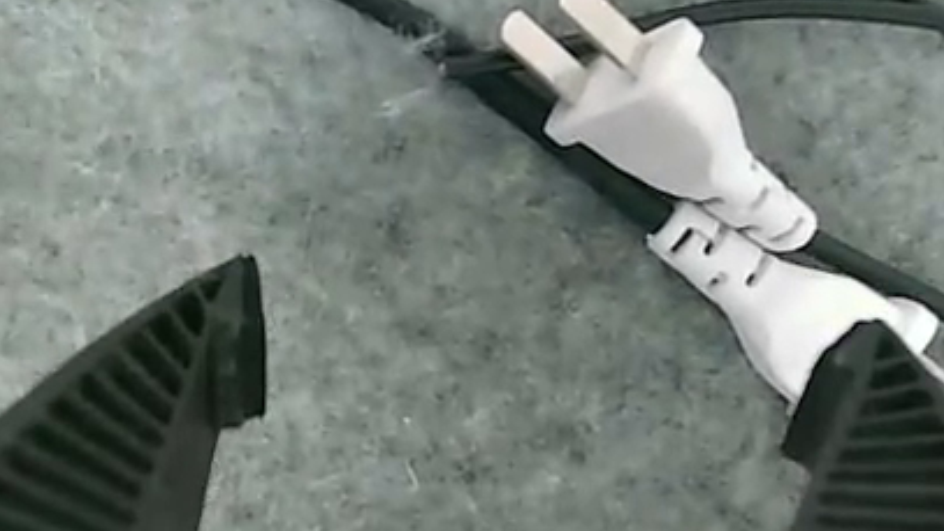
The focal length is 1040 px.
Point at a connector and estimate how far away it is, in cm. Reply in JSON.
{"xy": [648, 105], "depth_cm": 14.3}
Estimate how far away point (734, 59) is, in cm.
16.3
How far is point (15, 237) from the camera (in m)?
0.151
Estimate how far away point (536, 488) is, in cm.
15.8
